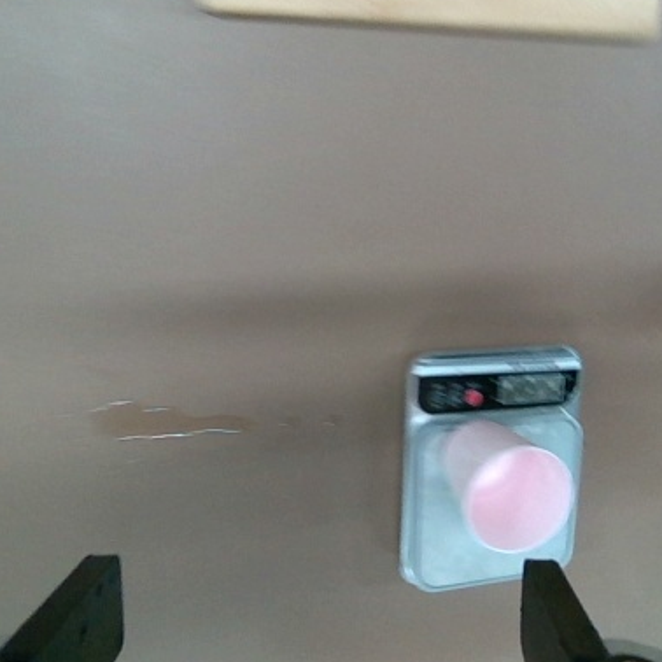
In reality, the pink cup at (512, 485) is 0.097 m wide.
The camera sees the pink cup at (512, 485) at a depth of 0.450 m.
